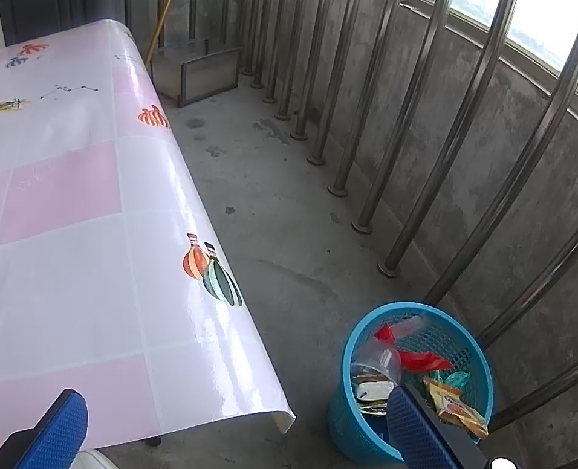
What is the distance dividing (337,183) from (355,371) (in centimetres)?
65.9

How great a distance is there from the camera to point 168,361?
16.5 cm

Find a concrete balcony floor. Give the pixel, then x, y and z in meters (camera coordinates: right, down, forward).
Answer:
(298, 228), at (0.025, -0.015, 0.946)

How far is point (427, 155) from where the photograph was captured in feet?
2.726

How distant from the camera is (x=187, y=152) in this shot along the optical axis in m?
1.099

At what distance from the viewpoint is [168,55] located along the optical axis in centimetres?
131.6

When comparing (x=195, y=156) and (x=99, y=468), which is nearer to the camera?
(x=99, y=468)

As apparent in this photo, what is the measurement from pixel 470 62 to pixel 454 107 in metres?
0.113

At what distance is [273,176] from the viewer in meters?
1.082

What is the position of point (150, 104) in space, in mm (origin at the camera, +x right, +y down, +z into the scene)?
(-140, -142, 358)

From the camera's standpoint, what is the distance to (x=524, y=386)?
0.611 m

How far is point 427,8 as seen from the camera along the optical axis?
2.162ft

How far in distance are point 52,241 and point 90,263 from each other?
0.037m

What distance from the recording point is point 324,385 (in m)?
0.664

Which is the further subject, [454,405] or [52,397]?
[454,405]

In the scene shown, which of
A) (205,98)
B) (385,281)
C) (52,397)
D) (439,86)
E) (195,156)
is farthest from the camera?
(205,98)

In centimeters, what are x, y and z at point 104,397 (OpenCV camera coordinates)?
(-8.4, 7.4, 14.4)

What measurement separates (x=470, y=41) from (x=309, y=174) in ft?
2.080
